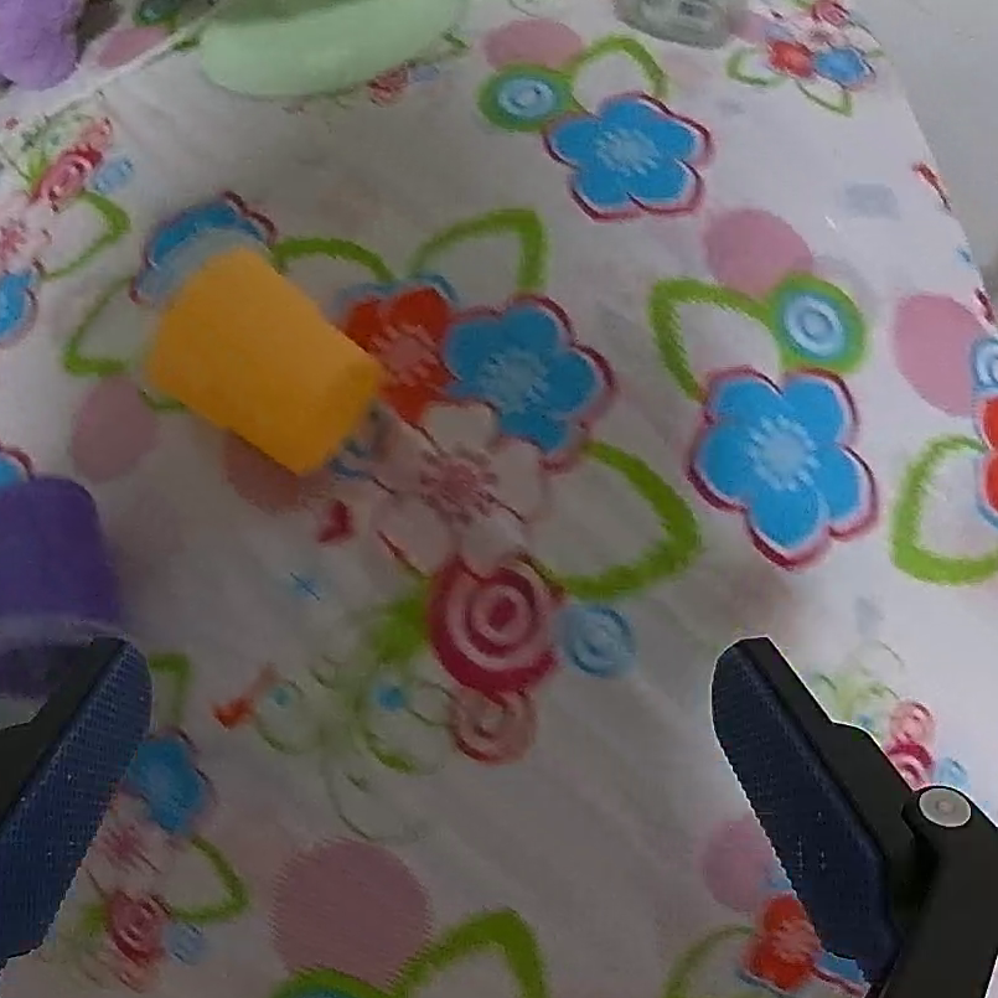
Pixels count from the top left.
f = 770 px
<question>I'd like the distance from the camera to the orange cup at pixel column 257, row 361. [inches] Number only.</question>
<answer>10.4</answer>
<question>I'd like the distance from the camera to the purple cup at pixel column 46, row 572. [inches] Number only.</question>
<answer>9.5</answer>
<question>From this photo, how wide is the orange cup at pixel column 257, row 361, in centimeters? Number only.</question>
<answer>5.9</answer>
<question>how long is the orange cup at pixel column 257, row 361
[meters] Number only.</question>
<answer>0.086</answer>
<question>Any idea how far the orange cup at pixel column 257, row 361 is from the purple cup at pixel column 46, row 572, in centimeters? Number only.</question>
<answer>10.7</answer>
